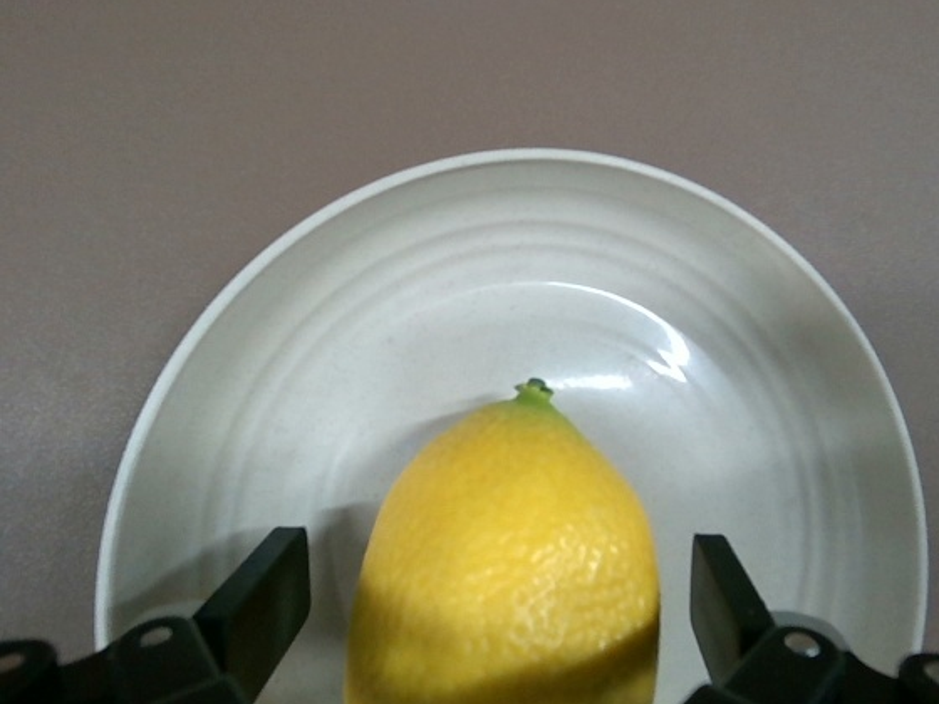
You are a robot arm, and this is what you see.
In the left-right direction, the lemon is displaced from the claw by 0.2 inches to the right.
